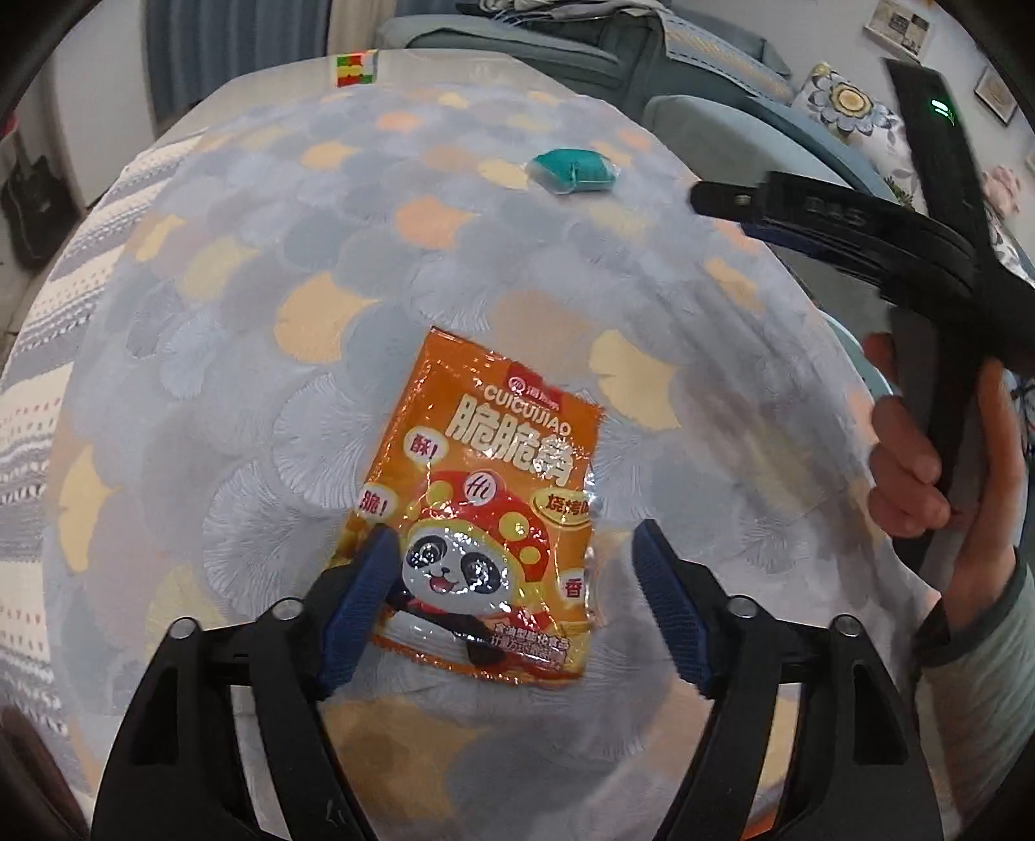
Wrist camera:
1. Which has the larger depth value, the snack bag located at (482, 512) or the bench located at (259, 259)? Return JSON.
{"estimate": "bench"}
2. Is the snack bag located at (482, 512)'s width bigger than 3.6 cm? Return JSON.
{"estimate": true}
